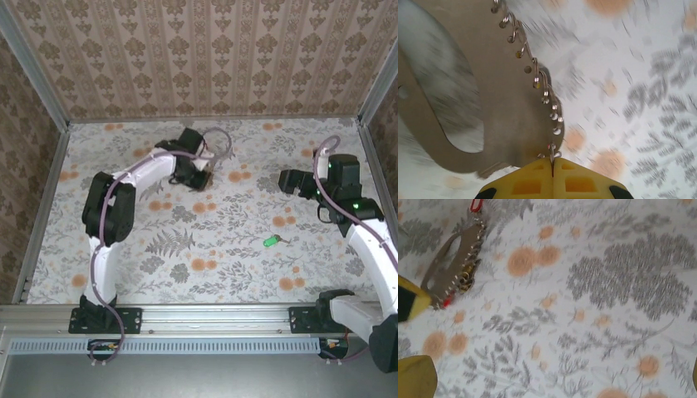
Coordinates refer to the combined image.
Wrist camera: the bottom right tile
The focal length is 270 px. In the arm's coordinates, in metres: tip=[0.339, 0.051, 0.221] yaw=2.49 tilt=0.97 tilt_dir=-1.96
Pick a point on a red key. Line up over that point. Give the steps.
Red key: pixel (477, 200)
Where the gripper would land: (635, 388)
Error right in the picture ≈ -0.232 m
Error up in the picture ≈ 0.310 m
Picture right, in the arm's axes = (cos(yaw), sin(yaw)) = (cos(2.49), sin(2.49)) = (-0.795, 0.606)
Picture up, in the arm's axes = (-sin(yaw), cos(yaw)) = (-0.606, -0.795)
Move = error right × picture right + error up × picture up = -0.232 × (-0.795, 0.606) + 0.310 × (-0.606, -0.795) = (-0.003, -0.387) m
New position = tip + move = (0.339, 0.051) + (-0.003, -0.387) = (0.336, -0.336) m
Length of the move = √((-0.003)² + (-0.387)²) = 0.387 m
Lined up already (within 0.02 m)? 0.387 ≥ 0.02, so no
